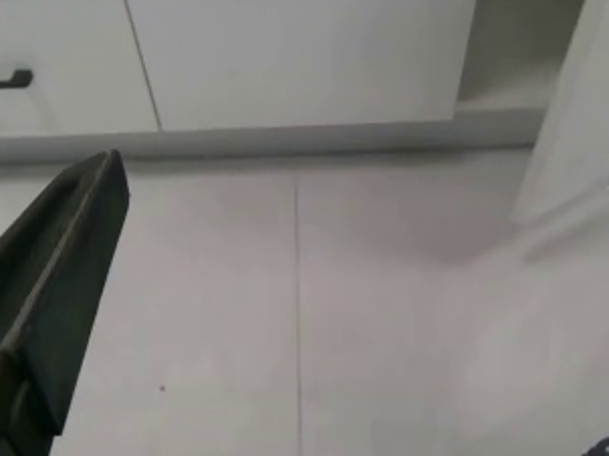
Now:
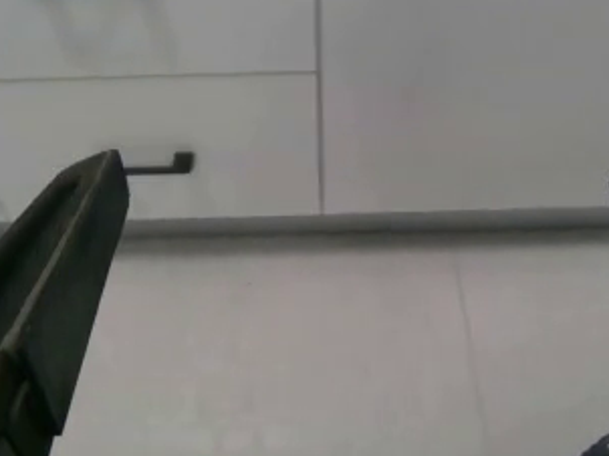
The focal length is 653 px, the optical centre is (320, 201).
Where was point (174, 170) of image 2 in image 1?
[13, 84]
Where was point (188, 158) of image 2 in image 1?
[27, 74]
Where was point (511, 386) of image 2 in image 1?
[331, 283]
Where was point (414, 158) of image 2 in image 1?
[229, 73]
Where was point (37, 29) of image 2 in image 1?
out of view
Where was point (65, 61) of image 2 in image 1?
out of view
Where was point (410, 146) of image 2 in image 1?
[222, 61]
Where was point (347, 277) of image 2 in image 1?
[197, 194]
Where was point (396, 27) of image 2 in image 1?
out of view
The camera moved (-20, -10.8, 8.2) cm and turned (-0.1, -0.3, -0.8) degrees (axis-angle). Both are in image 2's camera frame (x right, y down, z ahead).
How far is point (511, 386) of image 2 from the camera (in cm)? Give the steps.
Same point in image 1: (331, 283)
Lens distortion: small
Without the rotation = (331, 283) rotated by (0.1, 0.3, 0.8) degrees = (333, 282)
Parallax in x = 333 - 511 = -178 px
Pixels from centre = 333 - 320 = 13 px
Depth = (focal length * move right - pixels from centre * move ahead) / parallax = (653 * (-20) - 13 * 8.2) / (-178) = (-13060 - 106.6) / (-178) = -13166.6 / (-178) = 74.0 cm
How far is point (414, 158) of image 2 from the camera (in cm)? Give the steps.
Same point in image 1: (229, 73)
Lens distortion: small
Without the rotation = (229, 73) rotated by (0.1, 0.3, 0.8) degrees = (234, 71)
Parallax in x = 234 - 414 = -180 px
Pixels from centre = 234 - 320 = -86 px
Depth = (focal length * move right - pixels from centre * move ahead) / parallax = (653 * (-20) - (-86) * 8.2) / (-180) = (-13060 - (-705.2)) / (-180) = -12354.8 / (-180) = 68.6 cm
